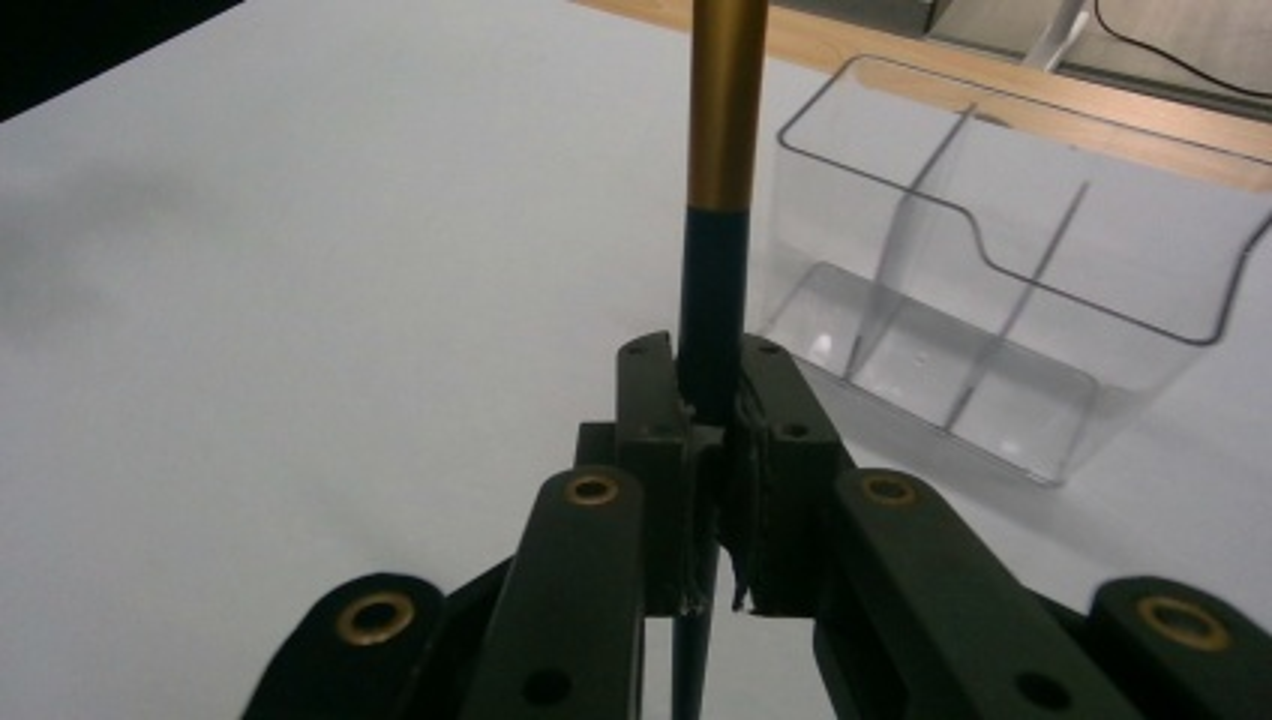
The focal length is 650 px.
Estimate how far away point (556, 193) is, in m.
0.353
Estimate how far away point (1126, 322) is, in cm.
16.9
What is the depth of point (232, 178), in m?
0.388
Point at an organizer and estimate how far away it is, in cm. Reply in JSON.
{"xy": [1018, 238], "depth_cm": 24.1}
